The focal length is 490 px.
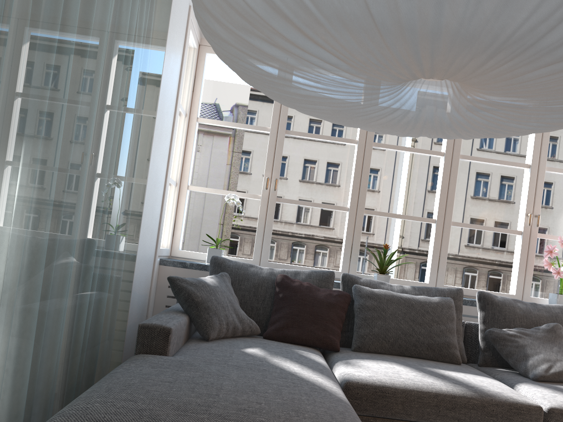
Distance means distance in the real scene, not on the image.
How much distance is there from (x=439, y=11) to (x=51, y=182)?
4.16 ft

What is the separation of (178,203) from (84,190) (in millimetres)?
1858

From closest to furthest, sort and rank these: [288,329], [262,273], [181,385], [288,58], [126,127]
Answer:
[288,58] → [181,385] → [126,127] → [288,329] → [262,273]

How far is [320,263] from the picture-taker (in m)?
58.1

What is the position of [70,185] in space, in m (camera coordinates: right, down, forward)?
(-0.76, -0.09, 1.78)

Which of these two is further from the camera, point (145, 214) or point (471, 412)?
point (145, 214)

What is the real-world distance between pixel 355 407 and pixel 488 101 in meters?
1.45

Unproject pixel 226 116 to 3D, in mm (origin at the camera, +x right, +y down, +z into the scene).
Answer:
(-6800, -11602, 61484)

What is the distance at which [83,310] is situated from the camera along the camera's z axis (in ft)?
6.69

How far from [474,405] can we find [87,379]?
1.78 meters

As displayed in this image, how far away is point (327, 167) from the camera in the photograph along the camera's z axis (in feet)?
195

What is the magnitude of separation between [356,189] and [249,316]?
1417mm

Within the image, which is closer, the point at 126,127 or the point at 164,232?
the point at 126,127

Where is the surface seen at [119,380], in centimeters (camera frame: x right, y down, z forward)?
(-56, 59, 166)

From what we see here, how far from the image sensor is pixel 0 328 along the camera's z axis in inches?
54.9

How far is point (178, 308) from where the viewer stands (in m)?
2.78

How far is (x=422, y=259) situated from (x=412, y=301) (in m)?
51.3

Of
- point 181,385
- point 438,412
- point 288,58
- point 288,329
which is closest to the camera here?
point 288,58

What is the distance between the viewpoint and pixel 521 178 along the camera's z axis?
49181 mm

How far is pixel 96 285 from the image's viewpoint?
2.17 metres

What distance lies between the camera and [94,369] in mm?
2267

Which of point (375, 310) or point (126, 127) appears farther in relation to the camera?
point (375, 310)

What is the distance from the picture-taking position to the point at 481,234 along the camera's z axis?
164ft
